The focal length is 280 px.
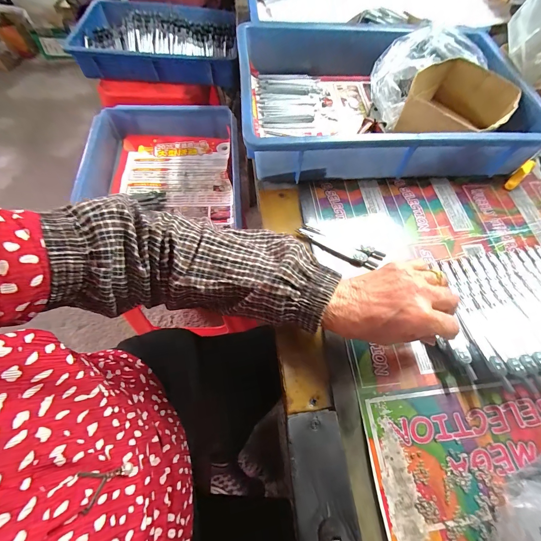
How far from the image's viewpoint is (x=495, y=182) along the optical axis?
43.1 centimetres

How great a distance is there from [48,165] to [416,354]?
1693mm

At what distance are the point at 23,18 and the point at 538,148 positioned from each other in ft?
7.89

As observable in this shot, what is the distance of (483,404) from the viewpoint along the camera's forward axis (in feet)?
0.92

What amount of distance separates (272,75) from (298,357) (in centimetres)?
49.1

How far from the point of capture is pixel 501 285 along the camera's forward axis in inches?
12.86

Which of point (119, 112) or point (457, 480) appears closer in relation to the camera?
point (457, 480)

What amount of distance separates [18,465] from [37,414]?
0.101 ft

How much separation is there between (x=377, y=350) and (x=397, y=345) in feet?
0.08

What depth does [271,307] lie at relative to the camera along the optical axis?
0.832 ft

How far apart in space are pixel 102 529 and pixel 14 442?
93mm

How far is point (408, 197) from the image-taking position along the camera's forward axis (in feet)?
1.36

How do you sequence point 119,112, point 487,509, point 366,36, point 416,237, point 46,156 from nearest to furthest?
point 487,509 → point 416,237 → point 366,36 → point 119,112 → point 46,156

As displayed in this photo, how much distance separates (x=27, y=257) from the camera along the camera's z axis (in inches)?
8.15

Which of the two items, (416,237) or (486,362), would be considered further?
(416,237)

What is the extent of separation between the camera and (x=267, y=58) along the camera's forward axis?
19.69 inches

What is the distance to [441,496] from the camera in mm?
241

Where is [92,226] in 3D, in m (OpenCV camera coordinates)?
(-0.146, -0.035, 0.242)

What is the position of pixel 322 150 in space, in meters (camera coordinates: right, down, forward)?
(0.066, -0.149, 0.358)

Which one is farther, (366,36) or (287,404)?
(366,36)

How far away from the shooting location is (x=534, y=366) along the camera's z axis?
0.26 meters

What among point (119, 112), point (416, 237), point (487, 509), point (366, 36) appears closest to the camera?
point (487, 509)

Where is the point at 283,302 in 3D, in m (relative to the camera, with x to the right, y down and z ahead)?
(0.012, 0.028, 0.247)
